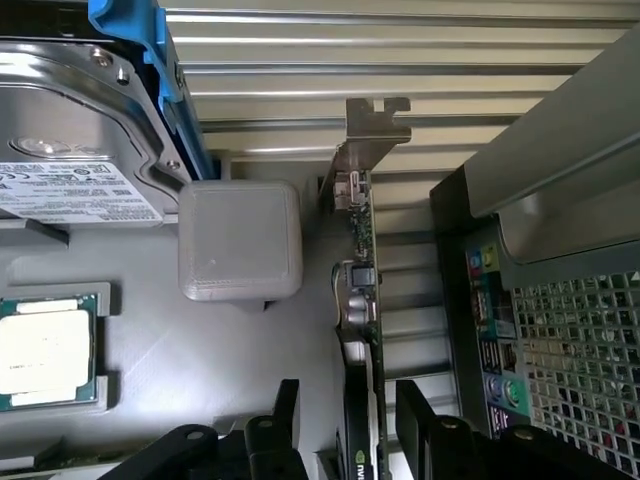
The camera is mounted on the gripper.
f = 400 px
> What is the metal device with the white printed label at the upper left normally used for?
It is a hard drive, which is normally used for storing computer data.
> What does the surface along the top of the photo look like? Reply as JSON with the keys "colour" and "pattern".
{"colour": "cream", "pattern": "parallel ridges or slats"}
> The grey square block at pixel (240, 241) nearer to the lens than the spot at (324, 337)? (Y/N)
Y
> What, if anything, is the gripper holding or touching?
Nothing clearly; a graphics card is between its open fingers.
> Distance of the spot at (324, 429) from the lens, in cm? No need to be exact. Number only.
22
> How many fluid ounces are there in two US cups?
There are 16 US fluid ounces in two US cups.
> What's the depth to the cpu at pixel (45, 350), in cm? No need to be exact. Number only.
19
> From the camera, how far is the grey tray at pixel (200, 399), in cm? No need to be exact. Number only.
21
